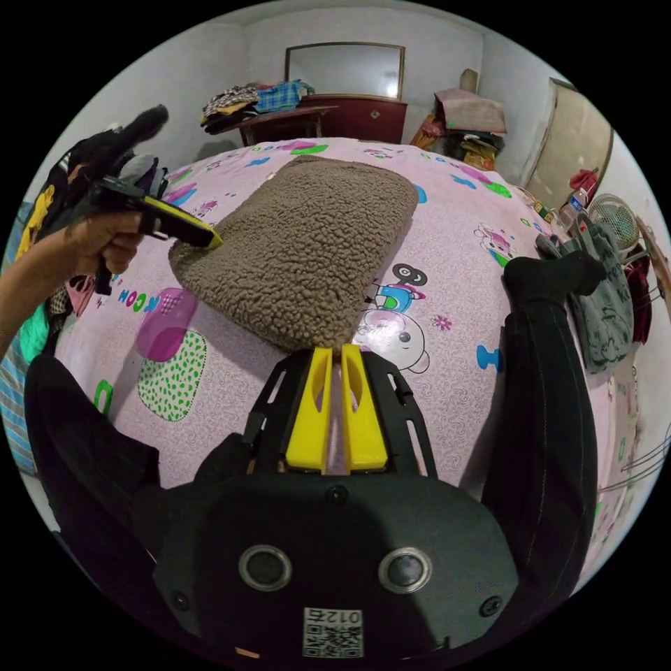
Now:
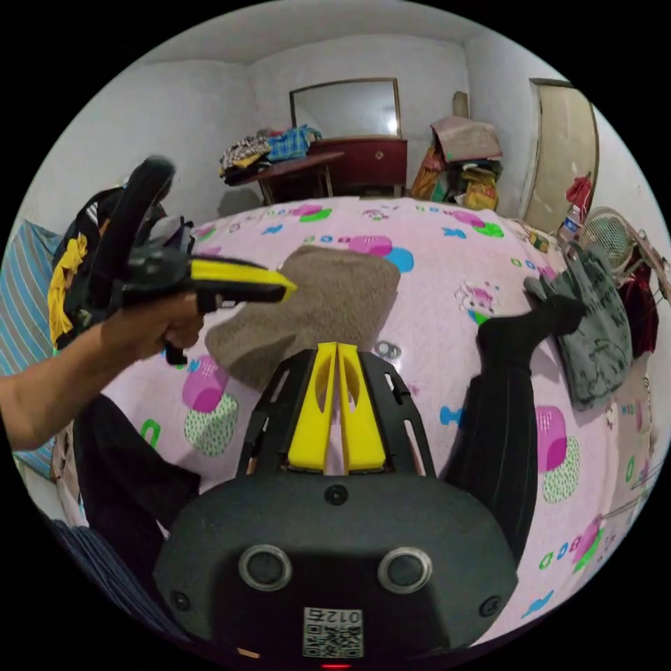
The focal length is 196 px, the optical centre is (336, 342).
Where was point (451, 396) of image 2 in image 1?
[486, 335]
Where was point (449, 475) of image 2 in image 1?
[495, 431]
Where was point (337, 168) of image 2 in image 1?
[328, 121]
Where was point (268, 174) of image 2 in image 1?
[253, 121]
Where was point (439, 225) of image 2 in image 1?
[448, 172]
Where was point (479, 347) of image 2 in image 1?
[505, 287]
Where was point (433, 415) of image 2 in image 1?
[469, 355]
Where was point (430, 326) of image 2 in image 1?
[454, 257]
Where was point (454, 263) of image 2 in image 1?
[468, 206]
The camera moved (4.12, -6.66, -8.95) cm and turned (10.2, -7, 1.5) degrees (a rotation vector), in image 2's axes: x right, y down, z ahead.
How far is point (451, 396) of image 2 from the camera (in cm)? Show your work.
In image 1: (486, 335)
Lens distortion: too large to triangulate
Depth by eye ≈ 28.3 cm
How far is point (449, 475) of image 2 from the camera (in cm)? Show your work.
In image 1: (495, 431)
Lens distortion: too large to triangulate
Depth by eye ≈ 21.1 cm
